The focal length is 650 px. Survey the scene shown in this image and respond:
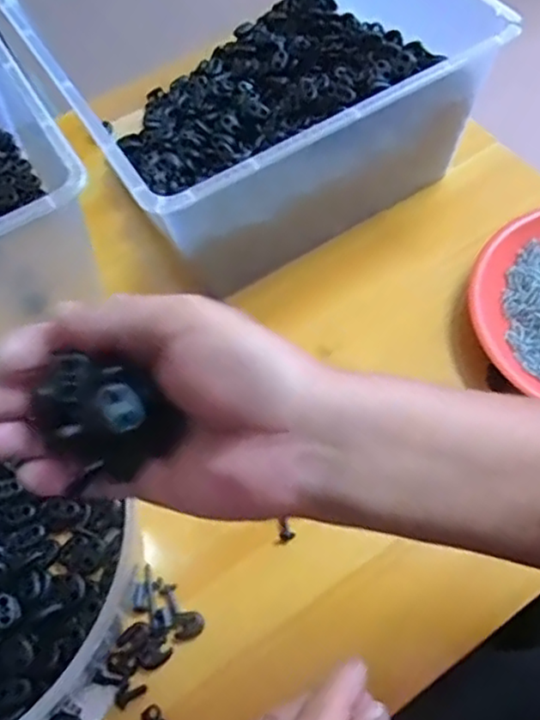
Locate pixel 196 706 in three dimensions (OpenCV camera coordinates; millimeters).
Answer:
(-43, 202, 388)

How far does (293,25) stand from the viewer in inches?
24.07

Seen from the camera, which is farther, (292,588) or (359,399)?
(292,588)

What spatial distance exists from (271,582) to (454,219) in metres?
0.339

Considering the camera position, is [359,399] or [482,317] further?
[482,317]

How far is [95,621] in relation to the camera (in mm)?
406

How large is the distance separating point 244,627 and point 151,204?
0.867 feet

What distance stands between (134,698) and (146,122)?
48.7cm

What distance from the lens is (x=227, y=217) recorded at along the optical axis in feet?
1.483

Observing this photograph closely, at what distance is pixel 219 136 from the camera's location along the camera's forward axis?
22.92 inches

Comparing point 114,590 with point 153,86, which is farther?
point 153,86

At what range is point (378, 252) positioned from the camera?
569 mm

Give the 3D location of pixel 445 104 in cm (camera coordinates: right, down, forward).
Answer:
(13.4, -19.6, 49.1)

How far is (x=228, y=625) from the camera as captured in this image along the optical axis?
40.7 centimetres

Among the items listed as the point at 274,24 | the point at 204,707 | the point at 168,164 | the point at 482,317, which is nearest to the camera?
the point at 204,707

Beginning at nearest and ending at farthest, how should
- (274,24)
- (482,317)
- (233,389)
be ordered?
1. (233,389)
2. (482,317)
3. (274,24)

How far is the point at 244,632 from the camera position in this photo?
1.332 ft

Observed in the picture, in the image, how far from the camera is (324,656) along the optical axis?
15.70 inches

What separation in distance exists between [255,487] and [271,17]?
53.7 cm

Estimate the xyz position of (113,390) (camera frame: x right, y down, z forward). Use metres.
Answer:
(-0.061, 0.012, 0.256)

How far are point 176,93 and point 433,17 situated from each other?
25.5 centimetres

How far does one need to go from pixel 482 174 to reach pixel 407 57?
0.379 ft

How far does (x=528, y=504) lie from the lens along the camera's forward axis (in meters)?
0.247
